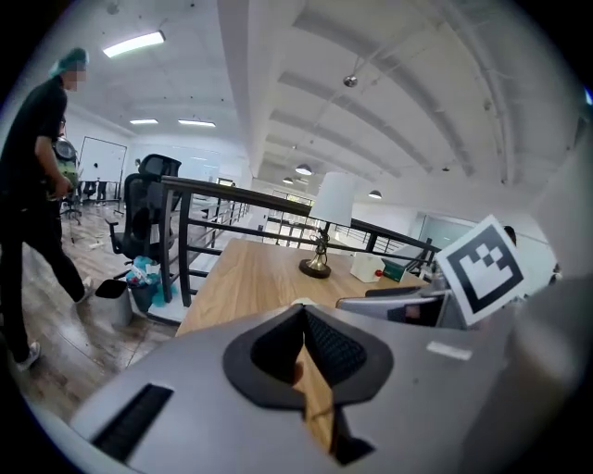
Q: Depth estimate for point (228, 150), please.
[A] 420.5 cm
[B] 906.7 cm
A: [A]
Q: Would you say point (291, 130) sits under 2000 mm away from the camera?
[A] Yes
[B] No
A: [B]
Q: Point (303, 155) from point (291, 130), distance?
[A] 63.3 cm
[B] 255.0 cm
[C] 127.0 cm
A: [C]
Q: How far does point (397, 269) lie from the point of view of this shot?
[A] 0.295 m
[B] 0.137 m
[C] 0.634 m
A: [C]
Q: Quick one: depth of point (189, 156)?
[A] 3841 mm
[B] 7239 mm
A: [A]
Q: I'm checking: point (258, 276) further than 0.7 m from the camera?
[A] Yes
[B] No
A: [B]
